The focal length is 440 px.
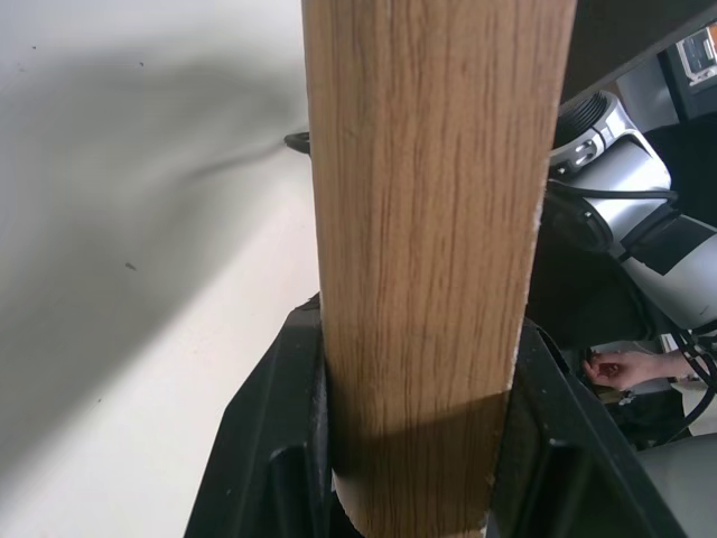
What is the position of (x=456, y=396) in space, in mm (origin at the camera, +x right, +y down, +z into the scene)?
(15, 19, 66)

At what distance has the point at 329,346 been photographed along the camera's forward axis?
0.07 meters

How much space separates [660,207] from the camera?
290 millimetres

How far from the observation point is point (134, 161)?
239mm

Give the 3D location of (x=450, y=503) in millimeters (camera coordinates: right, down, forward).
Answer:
(16, 40, 75)

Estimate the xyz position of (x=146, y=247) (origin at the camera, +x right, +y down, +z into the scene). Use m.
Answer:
(-0.110, -0.012, 0.229)

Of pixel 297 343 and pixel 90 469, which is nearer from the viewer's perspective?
pixel 297 343

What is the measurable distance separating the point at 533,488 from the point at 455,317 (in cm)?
2.6

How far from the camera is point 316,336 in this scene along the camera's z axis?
3.04 inches

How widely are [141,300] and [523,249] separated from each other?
0.20m

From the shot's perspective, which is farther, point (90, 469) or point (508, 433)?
point (90, 469)

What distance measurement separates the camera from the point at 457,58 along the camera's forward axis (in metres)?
0.05

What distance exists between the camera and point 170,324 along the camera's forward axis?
0.745 feet

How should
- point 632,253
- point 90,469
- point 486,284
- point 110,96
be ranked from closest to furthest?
point 486,284 < point 90,469 < point 110,96 < point 632,253

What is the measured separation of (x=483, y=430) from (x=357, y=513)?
0.03 metres

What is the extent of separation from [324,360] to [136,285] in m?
0.18

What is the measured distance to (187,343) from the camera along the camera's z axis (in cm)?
23.1

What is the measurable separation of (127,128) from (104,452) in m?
0.17

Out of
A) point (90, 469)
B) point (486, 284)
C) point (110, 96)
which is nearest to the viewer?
point (486, 284)

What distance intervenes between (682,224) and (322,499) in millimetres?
332

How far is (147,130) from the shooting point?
0.826 feet

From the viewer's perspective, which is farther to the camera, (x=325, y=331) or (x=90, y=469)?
(x=90, y=469)

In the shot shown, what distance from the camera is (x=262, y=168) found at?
12.48 inches
